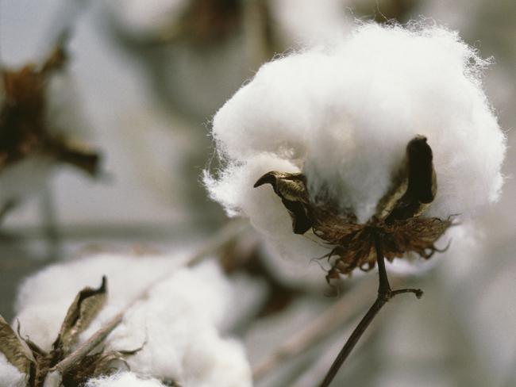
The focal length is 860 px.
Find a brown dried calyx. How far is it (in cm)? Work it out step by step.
Location: (383, 223)
Opposite edges: (292, 223), (449, 220)
Size in the image = sqrt((449 - 292)^2 + (223 - 220)^2) = 157 px
True size: about 4.3 cm
Distance from the camera = focal length * true size / size in the image = 860 * 4.3 / 157 = 23.6 cm
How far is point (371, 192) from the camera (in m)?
0.220
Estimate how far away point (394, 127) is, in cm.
21.7
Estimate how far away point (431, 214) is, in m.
0.242
